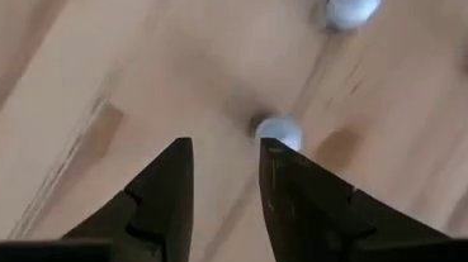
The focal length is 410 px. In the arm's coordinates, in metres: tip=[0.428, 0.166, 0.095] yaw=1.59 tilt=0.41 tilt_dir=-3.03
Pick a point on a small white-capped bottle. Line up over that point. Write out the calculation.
Small white-capped bottle: pixel (280, 128)
Spot straight below the gripper: (219, 130)
Error right in the picture: about 0.024 m
Error up in the picture: about 0.004 m
Picture right, in the arm's axes = (cos(yaw), sin(yaw)) = (cos(1.59), sin(1.59)) = (-0.019, 1.000)
Picture up, in the arm's axes = (-sin(yaw), cos(yaw)) = (-1.000, -0.019)
Move = error right * picture right + error up * picture up = 0.024 * (-0.019, 1.000) + 0.004 * (-1.000, -0.019) = (-0.004, 0.024) m
Target = tip + move = (0.428, 0.166) + (-0.004, 0.024) = (0.424, 0.190) m
Length of the move = sqrt((-0.004)^2 + 0.024^2) = 0.024 m
Lined up to begin with (within 0.02 m)? 0.024 >= 0.02, so no
